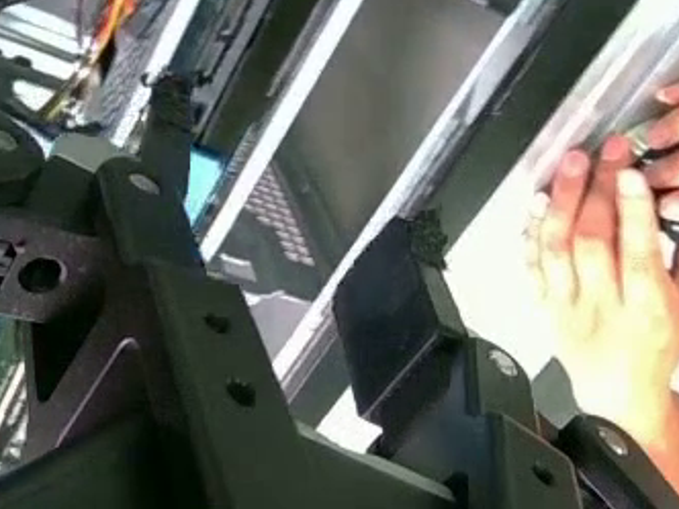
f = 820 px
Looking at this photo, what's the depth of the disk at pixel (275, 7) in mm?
Roughly 215 millimeters.
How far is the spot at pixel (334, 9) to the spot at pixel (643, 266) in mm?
Roughly 297 millimeters.
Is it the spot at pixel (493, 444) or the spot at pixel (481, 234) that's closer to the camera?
The spot at pixel (493, 444).
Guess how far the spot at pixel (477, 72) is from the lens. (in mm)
Roughly 230 millimeters.
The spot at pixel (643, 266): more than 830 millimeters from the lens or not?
No.
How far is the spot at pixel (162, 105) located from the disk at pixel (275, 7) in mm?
Roughly 91 millimeters.
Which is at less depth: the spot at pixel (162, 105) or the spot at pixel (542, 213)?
The spot at pixel (162, 105).
